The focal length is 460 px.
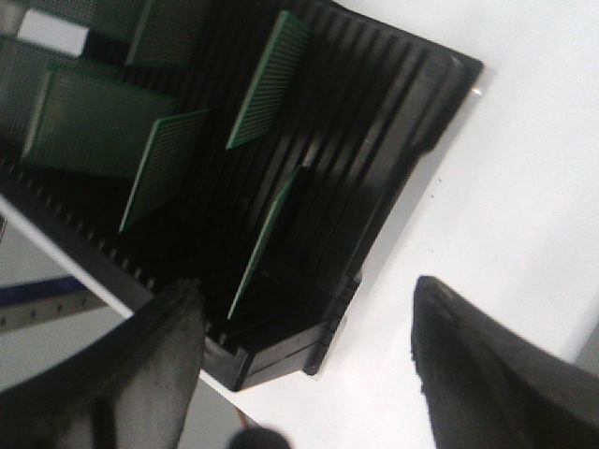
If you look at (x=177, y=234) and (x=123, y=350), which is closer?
(x=123, y=350)

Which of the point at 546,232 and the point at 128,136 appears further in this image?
the point at 128,136

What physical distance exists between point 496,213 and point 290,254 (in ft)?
0.378

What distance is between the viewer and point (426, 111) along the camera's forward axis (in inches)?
8.92

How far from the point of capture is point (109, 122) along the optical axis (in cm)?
29.1

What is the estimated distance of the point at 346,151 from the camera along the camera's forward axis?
25.1 cm

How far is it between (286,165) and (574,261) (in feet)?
0.515

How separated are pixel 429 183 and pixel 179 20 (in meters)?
0.165

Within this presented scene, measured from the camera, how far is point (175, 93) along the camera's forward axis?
0.988ft

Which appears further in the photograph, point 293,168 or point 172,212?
point 172,212

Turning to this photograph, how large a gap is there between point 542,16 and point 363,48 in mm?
91

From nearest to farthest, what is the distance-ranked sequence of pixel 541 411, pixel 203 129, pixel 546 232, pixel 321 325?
pixel 541 411, pixel 546 232, pixel 321 325, pixel 203 129

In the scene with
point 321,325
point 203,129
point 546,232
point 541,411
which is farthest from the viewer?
point 203,129

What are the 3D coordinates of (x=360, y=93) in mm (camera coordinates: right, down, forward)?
(32, -59, 244)

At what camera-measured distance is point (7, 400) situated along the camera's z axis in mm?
64

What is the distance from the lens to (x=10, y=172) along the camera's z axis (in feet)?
0.886

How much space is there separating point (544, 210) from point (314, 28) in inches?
6.07

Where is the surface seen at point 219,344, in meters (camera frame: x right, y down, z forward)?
(-0.036, 0.063, 0.206)

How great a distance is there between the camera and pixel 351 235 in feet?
0.828

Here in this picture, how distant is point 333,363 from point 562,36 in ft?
0.719

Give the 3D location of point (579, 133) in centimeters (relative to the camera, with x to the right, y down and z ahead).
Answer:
(13.7, -3.5, 22.7)

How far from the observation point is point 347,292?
267 millimetres

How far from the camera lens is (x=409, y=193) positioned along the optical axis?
261mm
